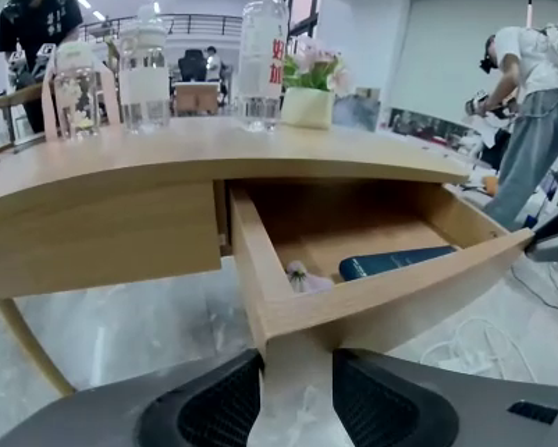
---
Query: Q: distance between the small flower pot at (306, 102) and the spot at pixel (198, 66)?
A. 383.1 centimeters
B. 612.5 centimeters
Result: A
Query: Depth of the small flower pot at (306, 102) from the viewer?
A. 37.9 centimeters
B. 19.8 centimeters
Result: A
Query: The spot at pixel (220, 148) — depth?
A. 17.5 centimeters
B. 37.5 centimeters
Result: A
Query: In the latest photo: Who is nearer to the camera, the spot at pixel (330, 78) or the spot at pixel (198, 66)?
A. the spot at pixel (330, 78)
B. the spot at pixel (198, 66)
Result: A
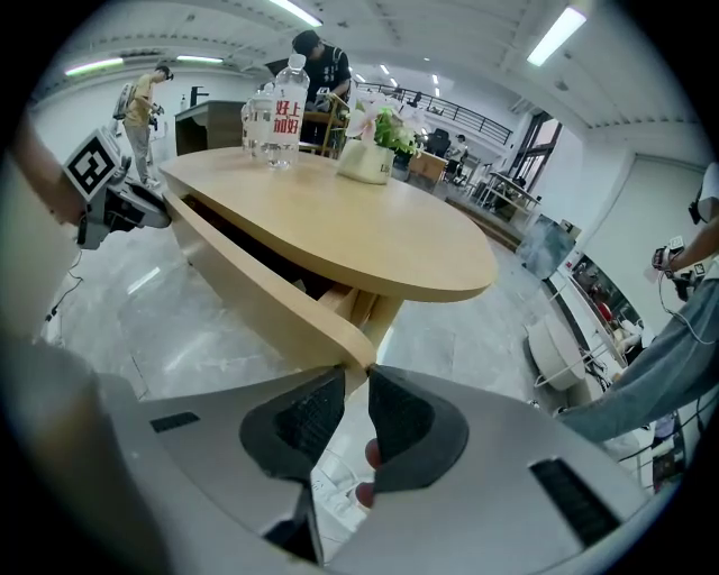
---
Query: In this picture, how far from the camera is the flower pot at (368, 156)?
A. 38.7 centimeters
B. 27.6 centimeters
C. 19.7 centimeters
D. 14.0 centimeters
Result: B
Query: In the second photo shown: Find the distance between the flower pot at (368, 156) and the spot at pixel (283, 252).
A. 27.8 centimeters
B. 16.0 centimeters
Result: A
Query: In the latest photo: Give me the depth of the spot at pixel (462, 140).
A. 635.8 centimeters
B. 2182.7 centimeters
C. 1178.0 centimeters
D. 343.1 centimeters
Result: D
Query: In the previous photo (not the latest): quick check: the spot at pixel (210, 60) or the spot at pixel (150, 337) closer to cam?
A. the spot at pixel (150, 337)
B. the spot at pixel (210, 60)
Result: A
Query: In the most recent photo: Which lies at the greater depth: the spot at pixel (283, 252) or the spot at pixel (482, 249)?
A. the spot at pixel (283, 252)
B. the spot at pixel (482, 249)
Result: B
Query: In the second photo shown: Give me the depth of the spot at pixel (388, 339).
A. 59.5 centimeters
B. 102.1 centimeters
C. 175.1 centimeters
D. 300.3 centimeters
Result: A
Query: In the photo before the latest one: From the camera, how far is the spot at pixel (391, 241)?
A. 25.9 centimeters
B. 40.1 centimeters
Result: A
